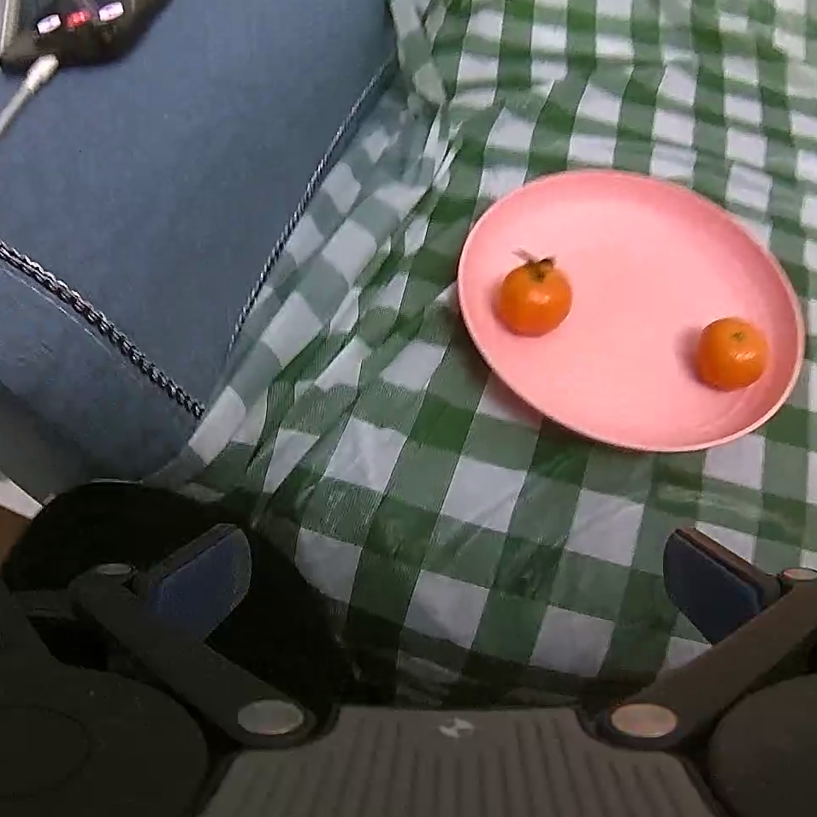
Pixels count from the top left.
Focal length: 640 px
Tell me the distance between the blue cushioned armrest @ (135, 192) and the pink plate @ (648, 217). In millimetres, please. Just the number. 300
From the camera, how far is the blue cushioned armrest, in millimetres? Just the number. 221
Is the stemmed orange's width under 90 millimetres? yep
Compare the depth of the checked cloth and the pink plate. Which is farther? checked cloth
